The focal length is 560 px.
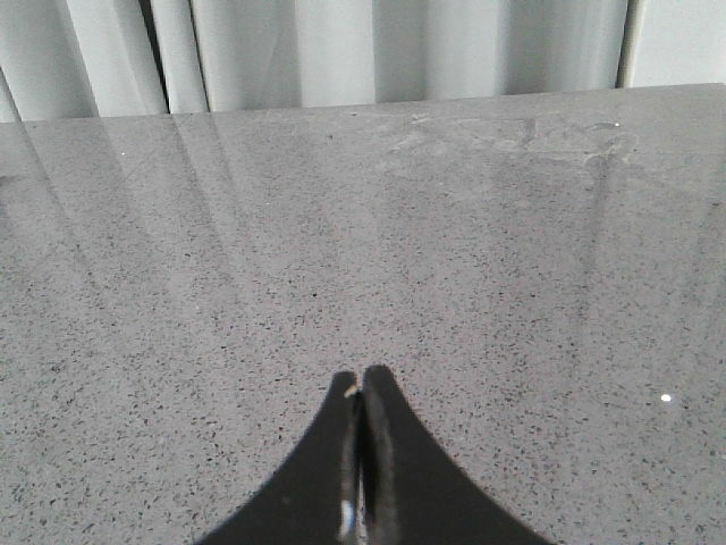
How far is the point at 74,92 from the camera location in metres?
0.78

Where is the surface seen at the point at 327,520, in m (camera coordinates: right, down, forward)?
(-0.004, 0.030, 0.064)

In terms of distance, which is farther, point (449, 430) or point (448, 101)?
point (448, 101)

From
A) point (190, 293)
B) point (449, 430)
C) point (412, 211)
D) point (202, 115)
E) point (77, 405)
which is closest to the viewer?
point (449, 430)

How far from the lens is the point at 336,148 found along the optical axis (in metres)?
0.61

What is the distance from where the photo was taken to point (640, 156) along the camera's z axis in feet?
1.75

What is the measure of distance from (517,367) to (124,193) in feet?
1.39

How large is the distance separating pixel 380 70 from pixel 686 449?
568mm

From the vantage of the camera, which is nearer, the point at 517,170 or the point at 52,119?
the point at 517,170

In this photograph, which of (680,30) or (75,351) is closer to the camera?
(75,351)

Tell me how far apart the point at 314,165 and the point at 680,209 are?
0.33 metres

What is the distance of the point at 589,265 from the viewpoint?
1.294ft

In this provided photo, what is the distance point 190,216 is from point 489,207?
0.874 feet

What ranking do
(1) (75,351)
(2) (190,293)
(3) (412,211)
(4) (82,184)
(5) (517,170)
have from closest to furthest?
(1) (75,351) < (2) (190,293) < (3) (412,211) < (5) (517,170) < (4) (82,184)

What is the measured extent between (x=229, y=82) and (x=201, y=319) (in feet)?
1.48

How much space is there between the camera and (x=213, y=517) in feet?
0.84

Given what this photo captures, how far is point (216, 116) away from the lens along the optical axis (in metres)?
0.73

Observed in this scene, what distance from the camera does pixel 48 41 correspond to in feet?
2.42

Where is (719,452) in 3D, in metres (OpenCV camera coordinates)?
(0.168, 0.090, 0.263)

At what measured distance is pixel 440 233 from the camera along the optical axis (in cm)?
44.8

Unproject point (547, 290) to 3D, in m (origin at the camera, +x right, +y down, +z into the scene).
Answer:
(0.126, 0.021, 0.375)

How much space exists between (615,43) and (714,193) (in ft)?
0.98

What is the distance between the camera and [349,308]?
14.82 inches
